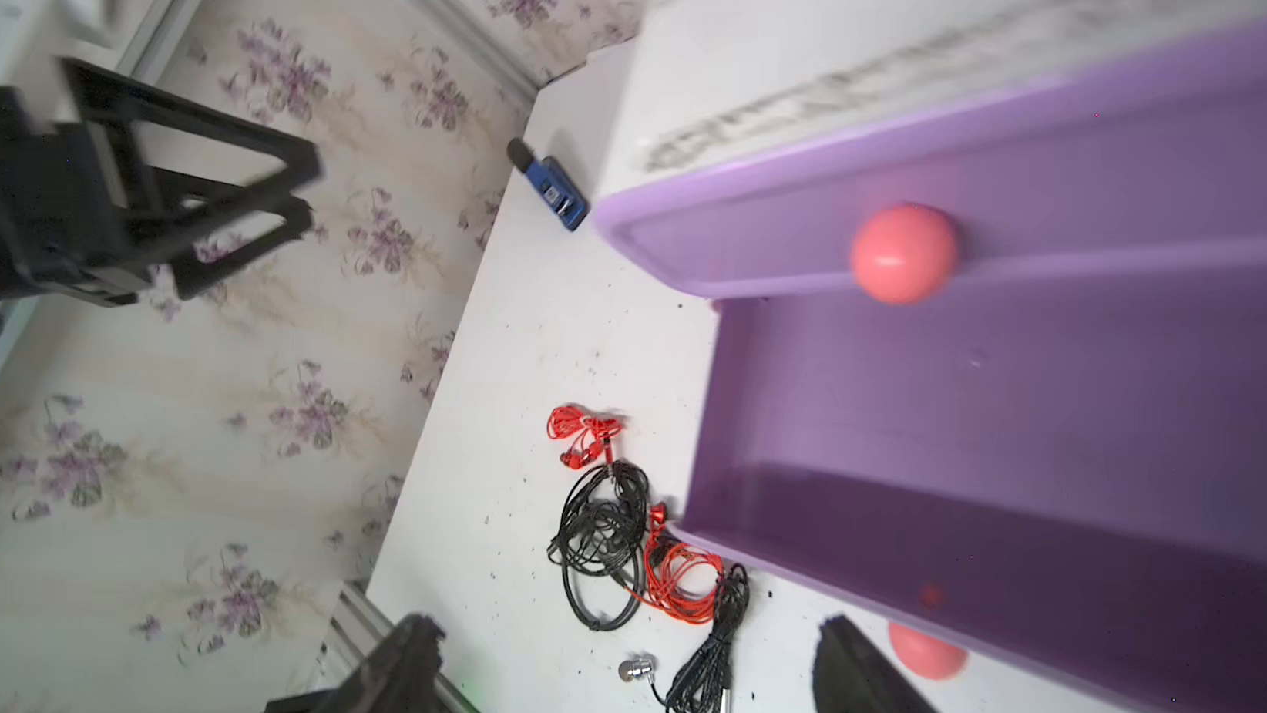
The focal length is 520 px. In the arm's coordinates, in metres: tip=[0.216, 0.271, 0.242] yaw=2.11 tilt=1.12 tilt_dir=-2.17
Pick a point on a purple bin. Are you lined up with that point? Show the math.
Purple bin: at (1049, 459)
Going straight down, the gripper lands at: (937, 653)
Gap right in the image ≈ 0.069 m
Gap up in the image ≈ 0.058 m
Image right, in the arm's axes = (cos(yaw), sin(yaw)) = (cos(2.11), sin(2.11)) = (-0.513, 0.858)
Image up, in the arm's axes = (-sin(yaw), cos(yaw)) = (-0.858, -0.513)
Move = gap right × image right + gap up × image up = 0.069 × (-0.513, 0.858) + 0.058 × (-0.858, -0.513) = (-0.085, 0.029) m
New position = tip + move = (0.216, 0.271) + (-0.085, 0.029) = (0.131, 0.300) m
Length of the move = √((-0.085)² + 0.029²) = 0.090 m
Lined up (within 0.02 m)? 0.090 ≥ 0.02, so no
